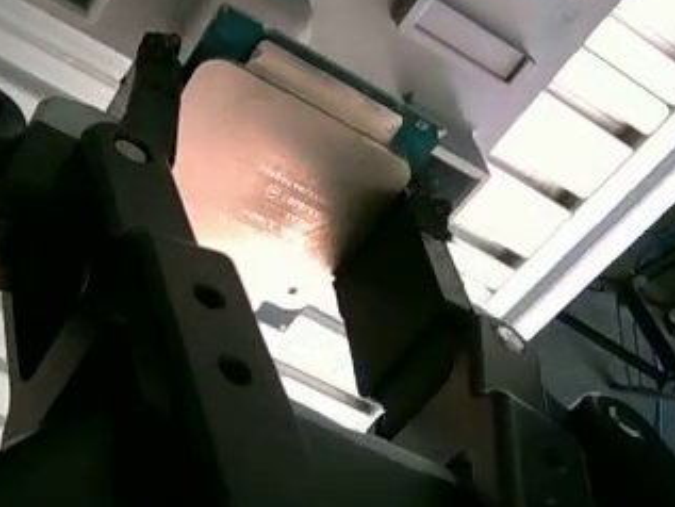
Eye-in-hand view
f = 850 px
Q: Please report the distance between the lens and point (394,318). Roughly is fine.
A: 5 inches.
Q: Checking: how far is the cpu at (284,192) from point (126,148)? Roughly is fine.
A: 2 inches.
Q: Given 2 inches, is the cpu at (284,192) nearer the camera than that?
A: No.
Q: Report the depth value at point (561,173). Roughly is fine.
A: 16 inches.
